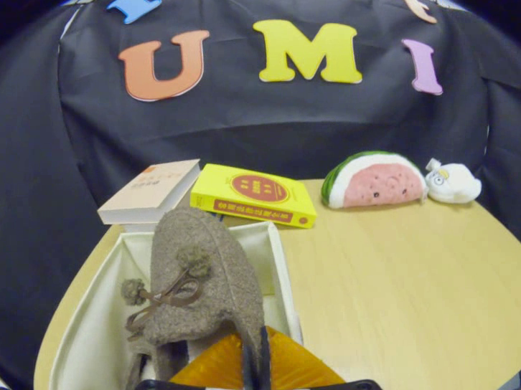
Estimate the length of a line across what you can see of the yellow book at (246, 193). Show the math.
Actual size: about 25.7 cm
Opposite edges: (194, 184), (313, 205)
Apparent size = sqrt((313 - 194)^2 + (205 - 184)^2) = 121 px
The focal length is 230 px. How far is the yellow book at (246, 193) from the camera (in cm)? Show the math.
Distance from the camera = focal length * actual size / apparent size = 230 * 25.7 / 121 = 48.9 cm
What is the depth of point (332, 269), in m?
0.380
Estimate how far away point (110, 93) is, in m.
0.562
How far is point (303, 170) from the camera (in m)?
0.804
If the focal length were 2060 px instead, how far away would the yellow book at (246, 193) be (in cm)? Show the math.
Distance from the camera = focal length * actual size / apparent size = 2060 * 25.7 / 121 = 437.5 cm
